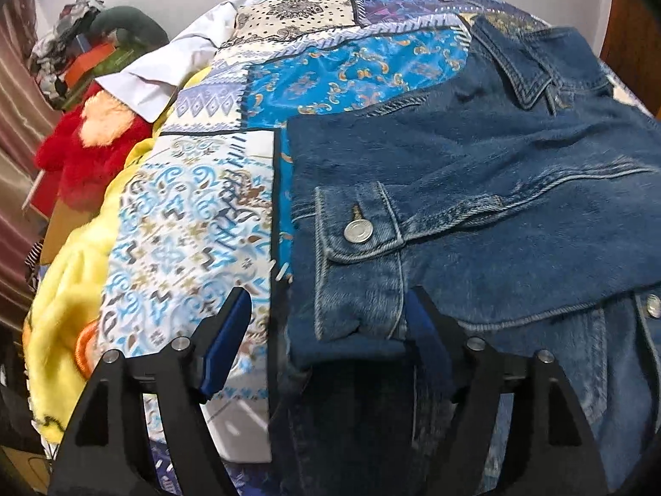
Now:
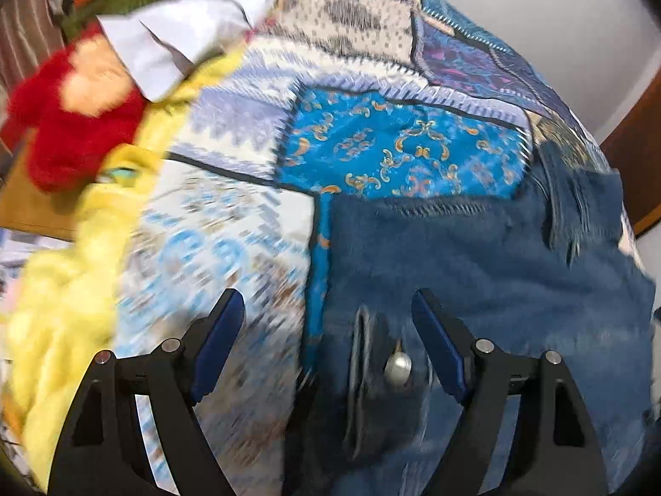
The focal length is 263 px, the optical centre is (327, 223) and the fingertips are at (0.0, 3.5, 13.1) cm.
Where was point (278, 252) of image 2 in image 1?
[242, 166]
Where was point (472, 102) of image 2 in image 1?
[400, 24]
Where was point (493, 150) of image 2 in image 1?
[431, 50]
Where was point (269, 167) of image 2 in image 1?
[237, 122]
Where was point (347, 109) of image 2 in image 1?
[290, 66]
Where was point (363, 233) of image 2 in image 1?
[313, 136]
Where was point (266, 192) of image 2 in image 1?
[234, 136]
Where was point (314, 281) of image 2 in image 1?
[282, 188]
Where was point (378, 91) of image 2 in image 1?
[315, 47]
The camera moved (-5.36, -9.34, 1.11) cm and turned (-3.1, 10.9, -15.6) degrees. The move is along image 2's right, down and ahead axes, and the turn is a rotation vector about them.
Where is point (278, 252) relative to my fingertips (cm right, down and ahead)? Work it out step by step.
In image 1: (242, 166)
Lens distortion: small
Corrected for the turn = (242, 166) rotated by (3.1, -10.9, 15.6) degrees = (204, 116)
Parallax in y = 116 − 252 = -136 px
Pixels from centre = 116 − 223 = -107 px
Depth = (focal length × move down − pixels from centre × move ahead) ÷ parallax = (263 × (-9.34) − (-107) × 1.11) ÷ (-136) = (-2456.42 − (-118.77)) ÷ (-136) = -2337.65 ÷ (-136) = 17.2 cm
Right of the camera = (x − centre x) × depth ÷ focal length = (278 − 327) × 17.2 ÷ 263 = -3.2 cm
Down from the camera = (y − centre y) × depth ÷ focal length = (252 − 223) × 17.2 ÷ 263 = 1.9 cm
From the fingertips = (right, down, depth) − fingertips = (-3.2, 1.9, 17.2) − (0.0, 3.5, 13.1) = (-3.2, -1.6, 4.1) cm
Between the fingers? no
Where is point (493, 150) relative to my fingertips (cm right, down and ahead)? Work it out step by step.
In image 1: (431, 50)
Lens distortion: too large to triangulate
Depth ≈ 22.5 cm
Right of the camera ≈ 17.2 cm
Down from the camera ≈ -7.6 cm
From the fingertips = (right, down, depth) − fingertips = (17.2, -7.6, 22.5) − (0.0, 3.5, 13.1) = (17.2, -11.1, 9.4) cm
Between the fingers? no
